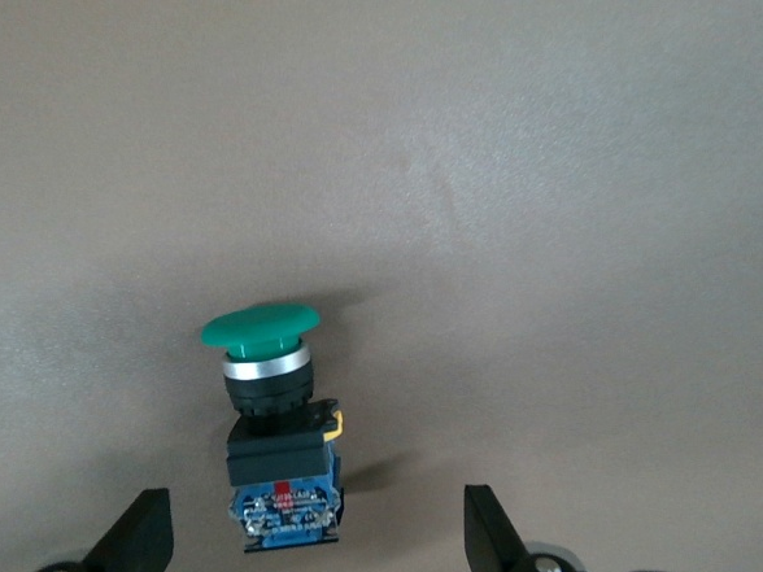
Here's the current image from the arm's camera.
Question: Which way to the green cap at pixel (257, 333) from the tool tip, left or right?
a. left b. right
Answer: a.

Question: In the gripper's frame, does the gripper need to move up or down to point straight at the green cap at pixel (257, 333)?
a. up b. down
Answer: a.

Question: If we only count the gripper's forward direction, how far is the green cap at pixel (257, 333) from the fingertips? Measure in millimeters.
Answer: 5 millimeters

